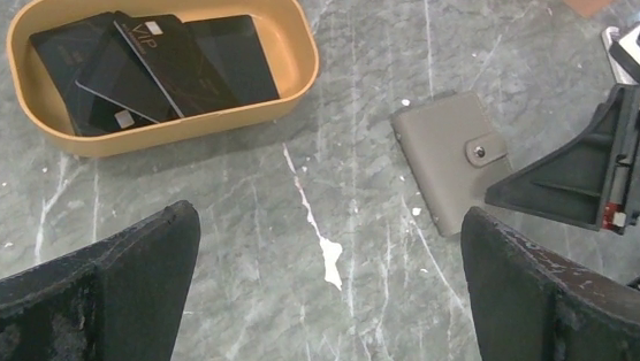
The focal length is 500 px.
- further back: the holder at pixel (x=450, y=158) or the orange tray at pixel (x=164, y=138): the holder
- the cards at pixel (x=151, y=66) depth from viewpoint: 33 cm
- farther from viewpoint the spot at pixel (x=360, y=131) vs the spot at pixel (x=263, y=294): the spot at pixel (x=360, y=131)
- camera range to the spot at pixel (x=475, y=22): 47 cm
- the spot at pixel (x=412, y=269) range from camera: 38 cm
